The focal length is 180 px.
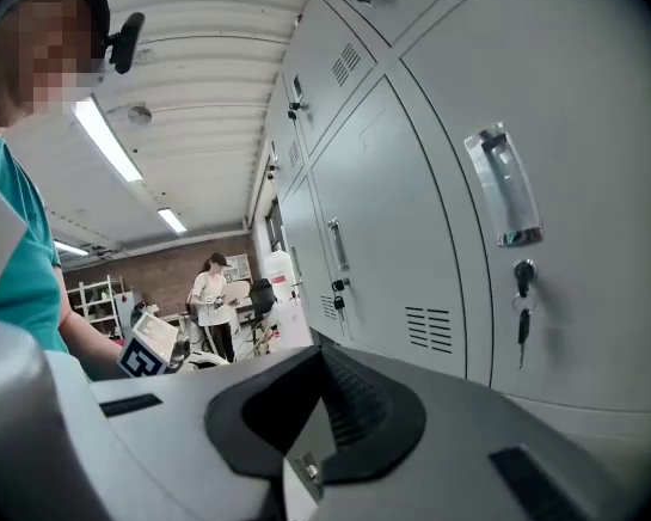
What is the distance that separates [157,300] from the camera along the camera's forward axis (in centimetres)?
359.5

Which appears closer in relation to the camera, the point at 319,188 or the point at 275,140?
the point at 319,188

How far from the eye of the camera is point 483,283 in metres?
0.15

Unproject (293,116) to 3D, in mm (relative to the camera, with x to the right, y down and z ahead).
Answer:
(-77, -352, 366)

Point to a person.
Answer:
(213,301)

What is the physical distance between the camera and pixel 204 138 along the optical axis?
5.369 ft

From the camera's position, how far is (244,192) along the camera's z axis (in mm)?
3330

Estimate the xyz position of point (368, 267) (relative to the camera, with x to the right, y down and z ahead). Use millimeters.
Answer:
(73, 11, 302)

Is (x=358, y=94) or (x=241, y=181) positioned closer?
(x=358, y=94)

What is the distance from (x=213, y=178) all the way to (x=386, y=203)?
321.3cm

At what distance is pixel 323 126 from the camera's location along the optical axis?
0.32 metres

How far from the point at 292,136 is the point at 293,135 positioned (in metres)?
0.01

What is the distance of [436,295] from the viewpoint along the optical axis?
0.20m

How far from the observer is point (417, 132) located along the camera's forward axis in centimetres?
16.9

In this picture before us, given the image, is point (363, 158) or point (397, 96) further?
point (363, 158)

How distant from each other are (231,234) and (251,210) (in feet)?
3.68

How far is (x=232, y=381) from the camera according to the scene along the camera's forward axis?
56 mm

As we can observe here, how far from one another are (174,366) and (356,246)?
34.5cm
